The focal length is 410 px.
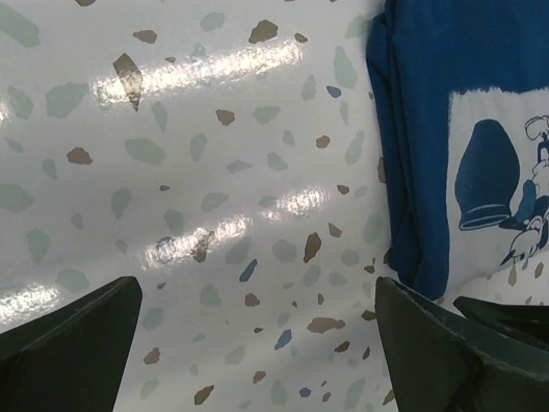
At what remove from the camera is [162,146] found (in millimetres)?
217

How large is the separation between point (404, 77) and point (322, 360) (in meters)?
0.20

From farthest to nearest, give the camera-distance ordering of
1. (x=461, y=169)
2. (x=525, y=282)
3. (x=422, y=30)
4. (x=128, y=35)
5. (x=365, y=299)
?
(x=525, y=282) → (x=365, y=299) → (x=461, y=169) → (x=422, y=30) → (x=128, y=35)

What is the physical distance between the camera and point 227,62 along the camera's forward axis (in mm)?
224

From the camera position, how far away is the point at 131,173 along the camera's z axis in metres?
0.21

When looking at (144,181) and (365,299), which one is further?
(365,299)

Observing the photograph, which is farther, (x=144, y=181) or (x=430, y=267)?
(x=430, y=267)

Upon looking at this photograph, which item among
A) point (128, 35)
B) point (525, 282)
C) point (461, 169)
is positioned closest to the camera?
point (128, 35)

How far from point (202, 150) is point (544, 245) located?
1.004 ft

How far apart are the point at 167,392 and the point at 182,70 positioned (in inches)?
7.35

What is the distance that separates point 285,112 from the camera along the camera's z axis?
243mm

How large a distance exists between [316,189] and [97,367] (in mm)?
178

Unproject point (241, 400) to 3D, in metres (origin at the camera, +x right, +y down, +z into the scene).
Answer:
(-0.022, 0.129, 0.265)

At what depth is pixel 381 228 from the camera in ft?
0.95

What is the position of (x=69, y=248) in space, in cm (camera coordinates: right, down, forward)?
(-10.4, 2.2, 20.5)

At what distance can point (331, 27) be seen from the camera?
0.810ft

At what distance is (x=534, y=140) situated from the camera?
0.30m

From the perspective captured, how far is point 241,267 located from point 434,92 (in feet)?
0.54

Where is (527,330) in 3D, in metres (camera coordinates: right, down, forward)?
(0.153, 0.075, 0.239)

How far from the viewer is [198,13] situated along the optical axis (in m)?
0.21

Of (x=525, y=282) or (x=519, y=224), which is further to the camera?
(x=525, y=282)

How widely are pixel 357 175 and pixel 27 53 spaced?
196 millimetres

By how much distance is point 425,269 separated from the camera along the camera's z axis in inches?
10.73
